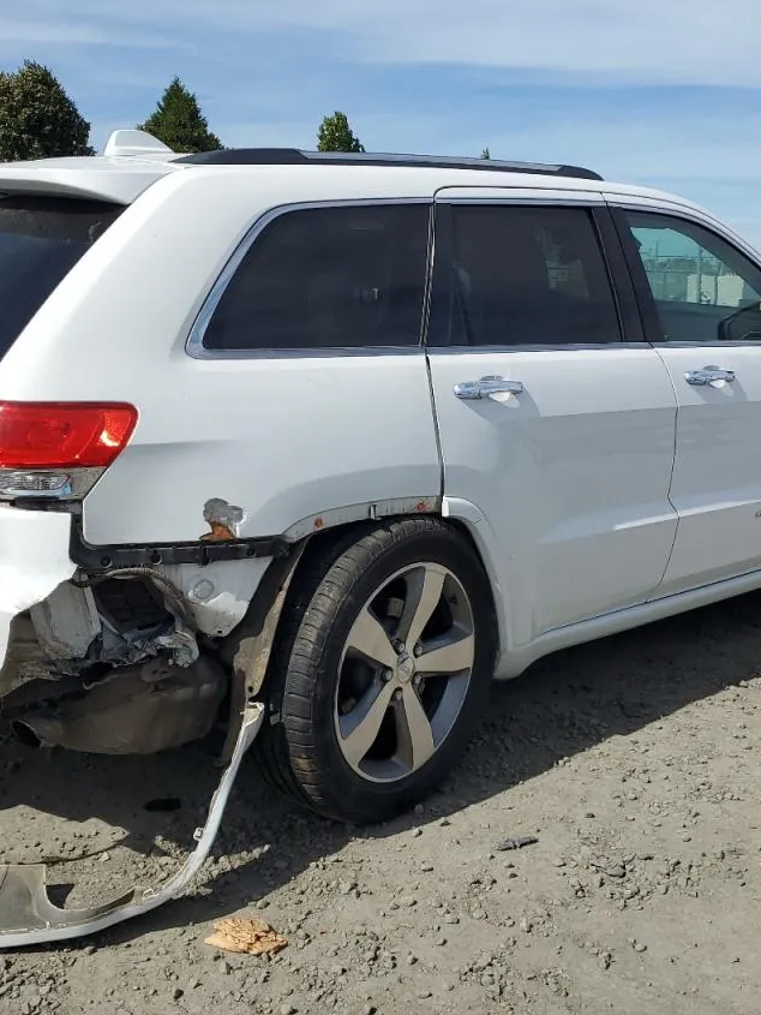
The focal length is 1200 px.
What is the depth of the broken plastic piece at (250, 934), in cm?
286.3
